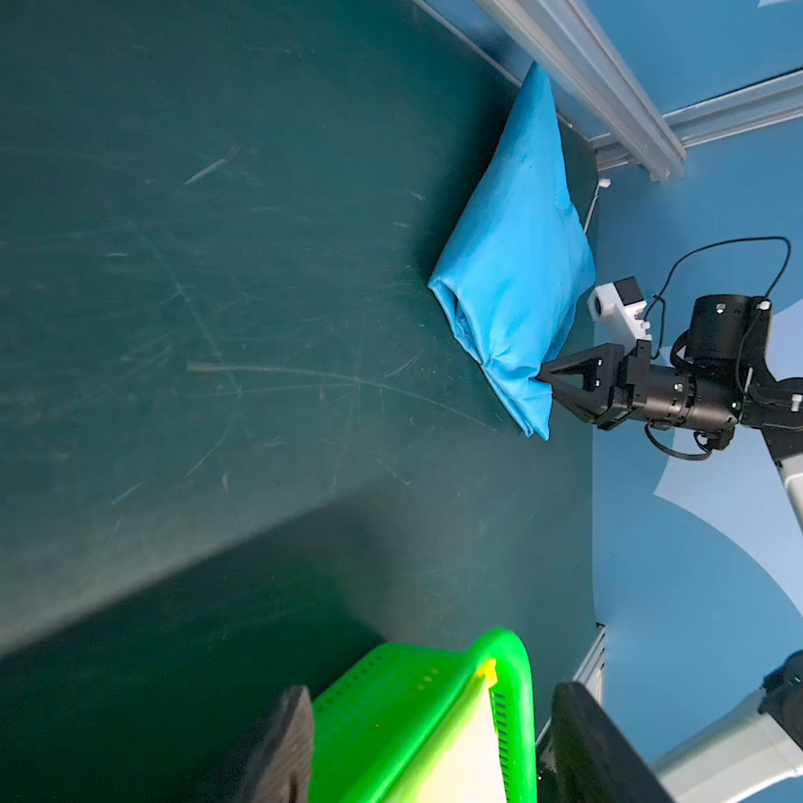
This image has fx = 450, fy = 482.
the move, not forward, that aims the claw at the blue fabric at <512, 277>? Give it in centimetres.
right by 7.0 centimetres and up by 0.8 centimetres
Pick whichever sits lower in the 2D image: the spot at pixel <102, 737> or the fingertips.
the spot at pixel <102, 737>
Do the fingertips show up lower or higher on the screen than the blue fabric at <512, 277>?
lower
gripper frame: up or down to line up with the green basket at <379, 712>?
down
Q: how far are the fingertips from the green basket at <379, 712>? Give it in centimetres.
18.6 centimetres
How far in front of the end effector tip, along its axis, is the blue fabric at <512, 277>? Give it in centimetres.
35.9 centimetres
